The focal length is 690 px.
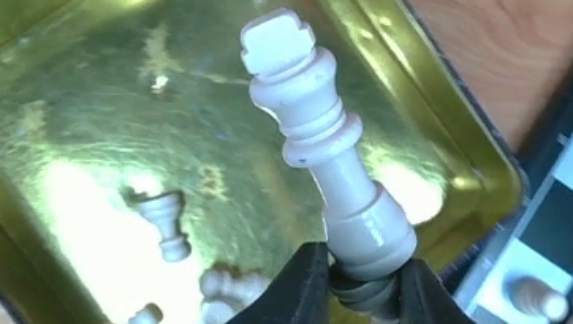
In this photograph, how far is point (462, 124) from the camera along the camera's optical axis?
26.2 centimetres

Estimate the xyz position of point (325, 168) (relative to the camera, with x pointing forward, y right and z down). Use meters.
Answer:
(0.129, 0.008, 0.001)

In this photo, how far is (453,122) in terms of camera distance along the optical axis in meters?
0.27

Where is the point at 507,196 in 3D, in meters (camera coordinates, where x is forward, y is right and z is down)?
(0.252, 0.084, 0.013)

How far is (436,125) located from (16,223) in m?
0.17

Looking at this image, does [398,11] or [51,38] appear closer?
[398,11]

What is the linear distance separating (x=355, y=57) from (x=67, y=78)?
0.384ft

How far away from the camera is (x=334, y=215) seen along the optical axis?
13.3 cm

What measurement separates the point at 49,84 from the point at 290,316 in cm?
21.4

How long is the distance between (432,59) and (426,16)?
0.06 meters

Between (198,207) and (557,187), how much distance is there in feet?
0.50

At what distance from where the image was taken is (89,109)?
0.28m

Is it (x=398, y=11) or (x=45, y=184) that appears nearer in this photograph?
(x=398, y=11)

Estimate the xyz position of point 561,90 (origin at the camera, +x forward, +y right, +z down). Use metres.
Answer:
(0.300, 0.126, -0.033)

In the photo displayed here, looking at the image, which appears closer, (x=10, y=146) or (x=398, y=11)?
(x=398, y=11)

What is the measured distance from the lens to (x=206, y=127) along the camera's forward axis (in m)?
0.29

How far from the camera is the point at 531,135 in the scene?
0.980 ft

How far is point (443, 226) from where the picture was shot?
0.935 ft

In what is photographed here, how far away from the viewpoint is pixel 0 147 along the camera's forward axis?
11.13 inches

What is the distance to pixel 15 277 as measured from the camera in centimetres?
25.0

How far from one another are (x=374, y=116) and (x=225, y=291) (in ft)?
0.31
